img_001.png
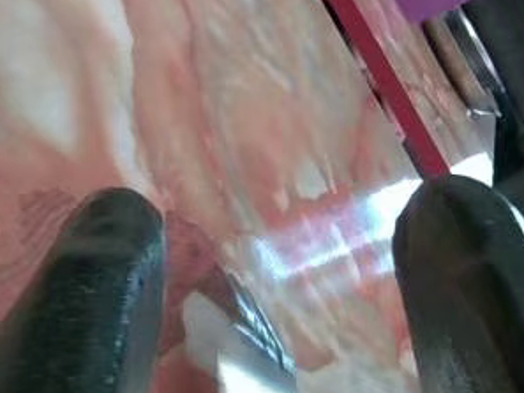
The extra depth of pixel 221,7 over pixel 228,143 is 0.05 meters.
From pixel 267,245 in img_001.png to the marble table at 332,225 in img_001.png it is 0.07 meters.
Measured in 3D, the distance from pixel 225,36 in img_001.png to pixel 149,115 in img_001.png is 0.09 meters.
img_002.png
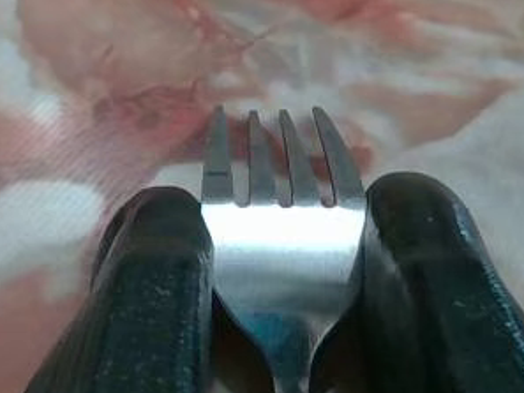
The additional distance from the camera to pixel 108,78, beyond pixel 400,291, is 0.07 meters.
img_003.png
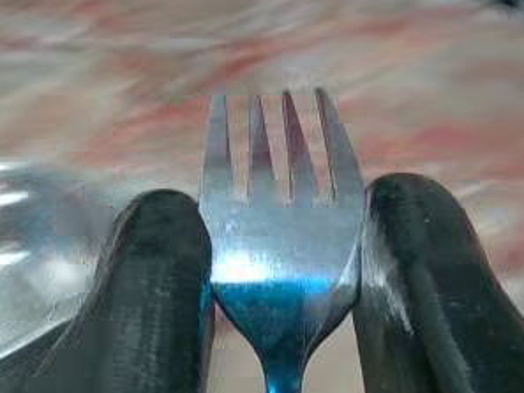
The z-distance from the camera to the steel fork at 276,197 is 0.11 meters.
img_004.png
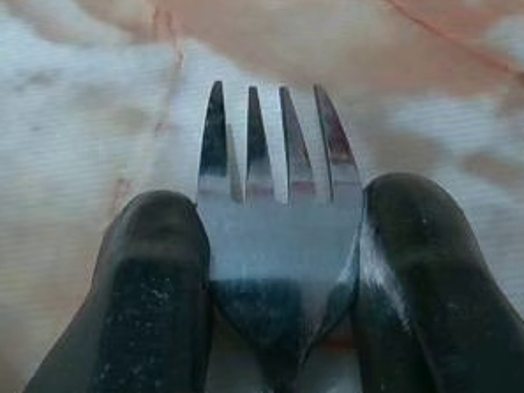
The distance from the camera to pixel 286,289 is 0.09 meters.
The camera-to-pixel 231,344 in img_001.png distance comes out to 0.18 meters.
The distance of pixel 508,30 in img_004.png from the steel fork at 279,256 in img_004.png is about 0.08 meters.
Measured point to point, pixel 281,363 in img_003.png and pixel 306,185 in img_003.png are 0.03 meters apart.
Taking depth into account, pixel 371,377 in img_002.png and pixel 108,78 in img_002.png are 0.08 meters apart.
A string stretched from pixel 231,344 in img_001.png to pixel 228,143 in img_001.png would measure 0.08 meters.
